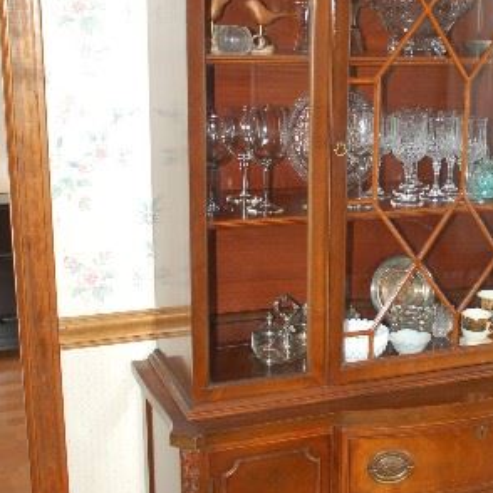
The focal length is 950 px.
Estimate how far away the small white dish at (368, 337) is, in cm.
188.3
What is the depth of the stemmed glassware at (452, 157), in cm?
192.1
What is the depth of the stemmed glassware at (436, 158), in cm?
192.1
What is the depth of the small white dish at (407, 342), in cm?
194.7
